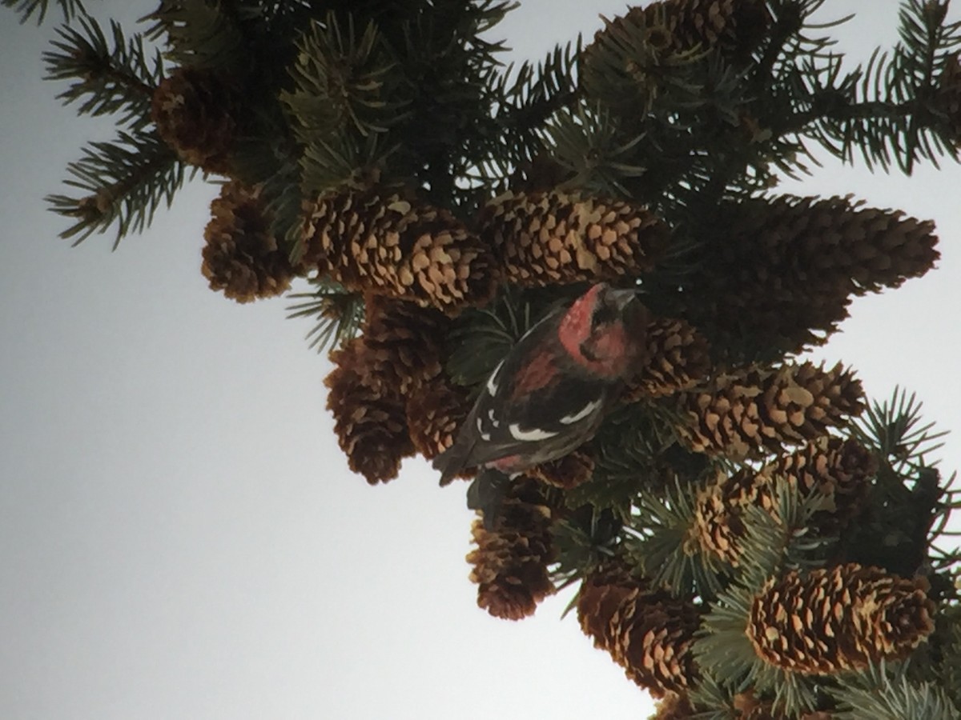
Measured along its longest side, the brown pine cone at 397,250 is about nine centimetres.
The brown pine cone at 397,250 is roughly four centimetres across.
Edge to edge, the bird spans five centimetres.
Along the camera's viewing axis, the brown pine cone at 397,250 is sixty-four centimetres out.
